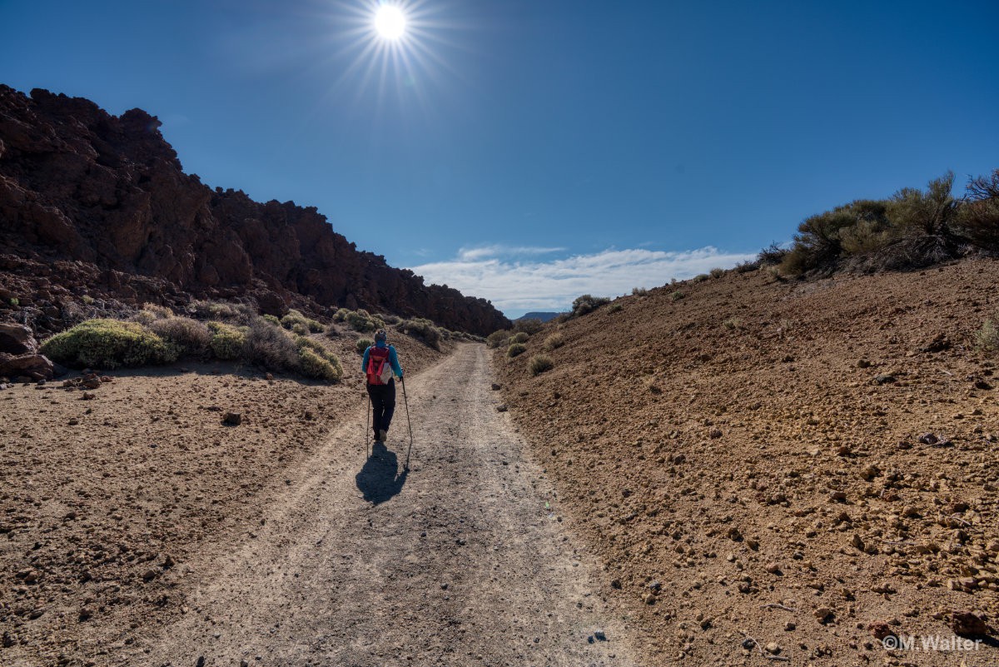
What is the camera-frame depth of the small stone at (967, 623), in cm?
240.4
